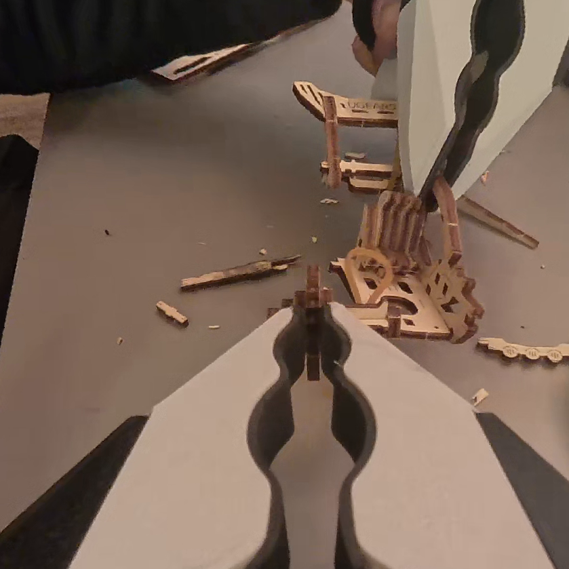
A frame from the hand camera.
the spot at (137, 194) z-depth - 321 millimeters
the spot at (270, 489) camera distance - 76 millimeters
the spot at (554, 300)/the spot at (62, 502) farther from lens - the spot at (554, 300)
